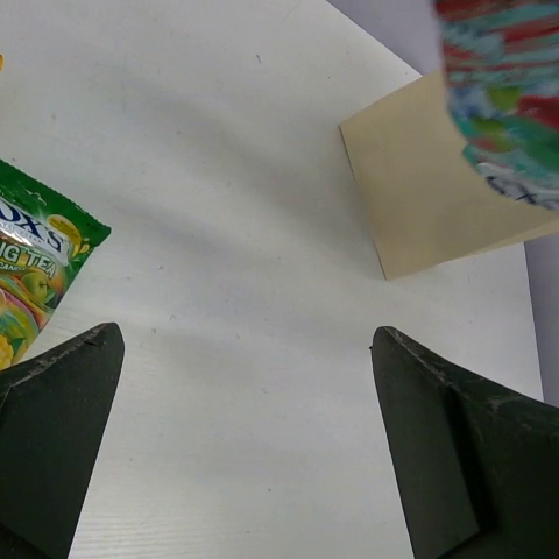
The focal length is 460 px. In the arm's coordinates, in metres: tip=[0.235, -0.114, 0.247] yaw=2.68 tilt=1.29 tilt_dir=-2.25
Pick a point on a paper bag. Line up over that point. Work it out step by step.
Paper bag: pixel (433, 188)
Where the gripper would land: (58, 392)
Error right in the picture ≈ 0.319 m
Error up in the picture ≈ 0.227 m
Picture right, in the arm's axes = (cos(yaw), sin(yaw)) = (cos(2.68), sin(2.68)) = (-0.895, 0.445)
Picture up, in the arm's axes = (-sin(yaw), cos(yaw)) = (-0.445, -0.895)
Move = error right × picture right + error up × picture up = 0.319 × (-0.895, 0.445) + 0.227 × (-0.445, -0.895) = (-0.387, -0.061) m
New position = tip + move = (0.235, -0.114) + (-0.387, -0.061) = (-0.152, -0.175) m
Length of the move = √((-0.387)² + (-0.061)²) = 0.392 m
Lined up before moving (within 0.02 m)? 0.392 ≥ 0.02, so no
